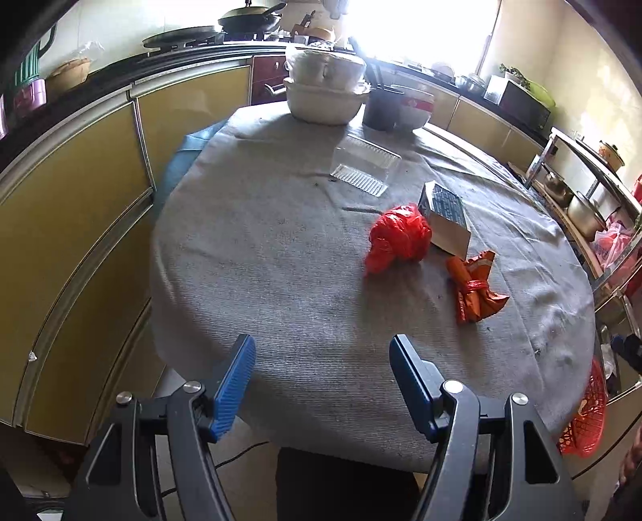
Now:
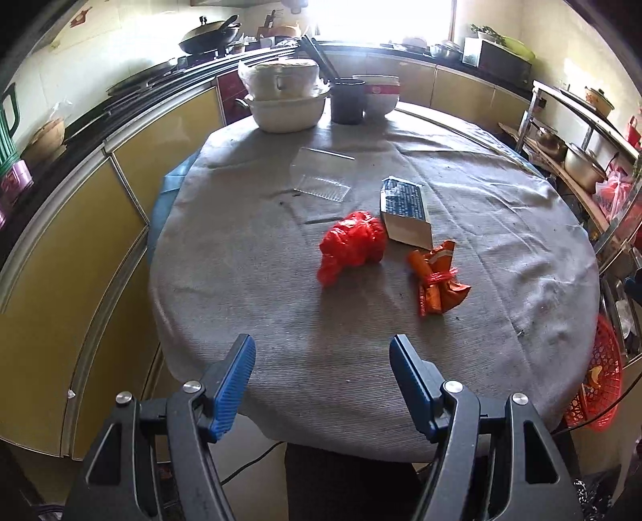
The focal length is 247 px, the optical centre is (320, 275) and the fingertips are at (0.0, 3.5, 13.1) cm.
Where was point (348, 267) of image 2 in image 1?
[399, 258]
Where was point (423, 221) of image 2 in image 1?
[465, 228]
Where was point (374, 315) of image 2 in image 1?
[415, 314]
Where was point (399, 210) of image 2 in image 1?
[445, 213]
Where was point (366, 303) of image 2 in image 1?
[407, 300]
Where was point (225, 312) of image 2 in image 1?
[246, 285]
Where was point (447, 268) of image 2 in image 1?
[485, 277]
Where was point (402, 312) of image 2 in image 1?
[441, 314]
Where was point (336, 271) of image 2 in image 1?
[389, 259]
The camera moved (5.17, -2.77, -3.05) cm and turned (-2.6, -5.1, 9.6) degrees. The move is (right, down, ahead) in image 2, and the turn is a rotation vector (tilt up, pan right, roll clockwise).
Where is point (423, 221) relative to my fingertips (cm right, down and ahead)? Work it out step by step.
Match in image 1: (465, 228)
Lens distortion: too large to triangulate
Depth by eye ≈ 23.6 cm
Right of the camera ≈ 10.7 cm
Down from the camera ≈ -5.6 cm
Offset = (right, down, depth) − fingertips = (10.7, -5.6, 23.6) − (0.0, 3.5, 13.1) = (10.7, -9.1, 10.5) cm
Would closing now pinch that exact spot? no
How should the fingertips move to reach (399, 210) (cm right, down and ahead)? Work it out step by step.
Match in image 1: (445, 213)
Lens distortion: too large to triangulate
Depth by eye ≈ 23.8 cm
Right of the camera ≈ 8.1 cm
Down from the camera ≈ -6.7 cm
Offset = (right, down, depth) − fingertips = (8.1, -6.7, 23.8) − (0.0, 3.5, 13.1) = (8.1, -10.2, 10.7) cm
Would closing now pinch that exact spot? no
